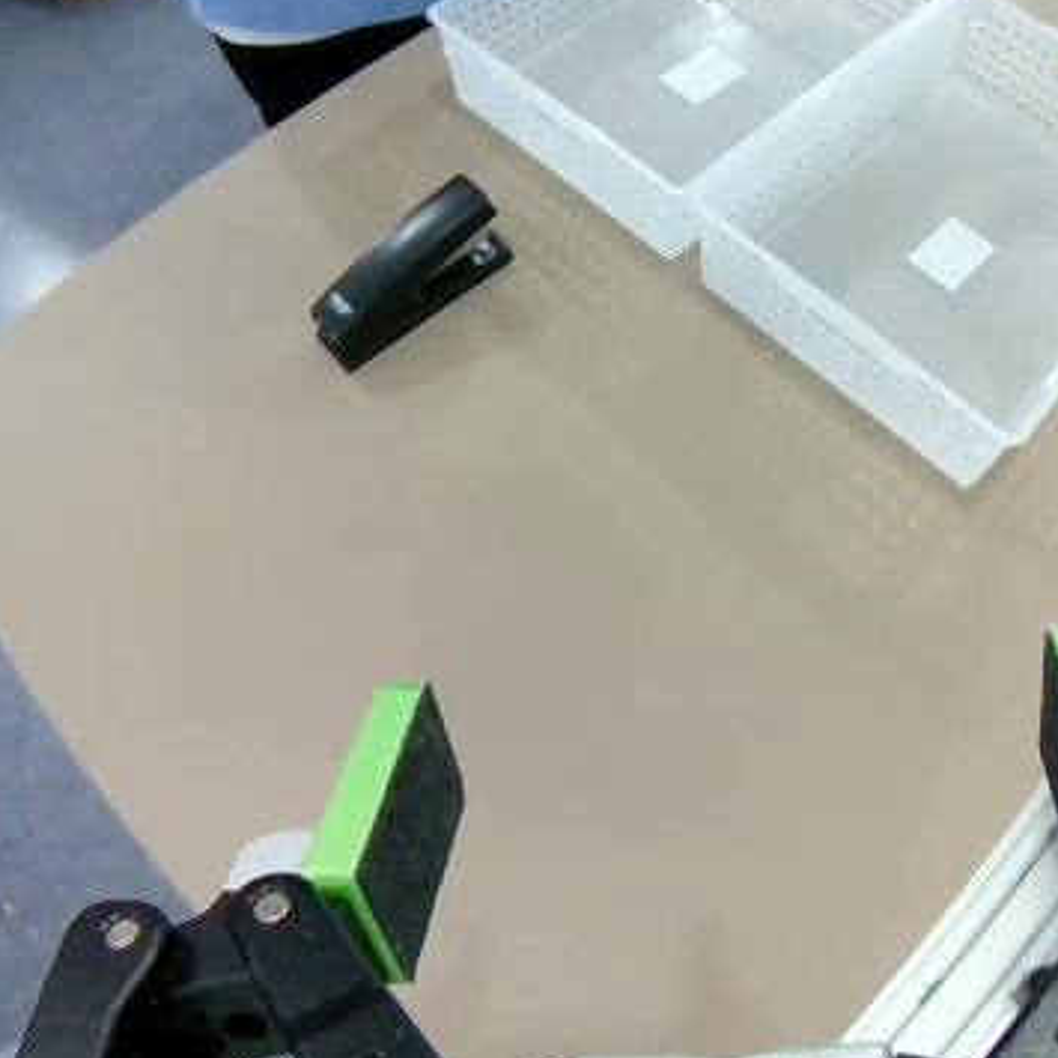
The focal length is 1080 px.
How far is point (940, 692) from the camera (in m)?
0.507
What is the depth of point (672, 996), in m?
0.425
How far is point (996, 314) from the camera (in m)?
0.625
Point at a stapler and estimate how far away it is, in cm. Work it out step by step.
Position in the image: (409, 272)
Edges: (315, 338), (492, 211)
Size in pixels = √((492 - 315)² + (338 - 211)²) = 218 px
Actual size ≈ 11.7 cm
Depth = focal length · actual size / size in pixels = 1080 · 11.7 / 218 = 58.0 cm
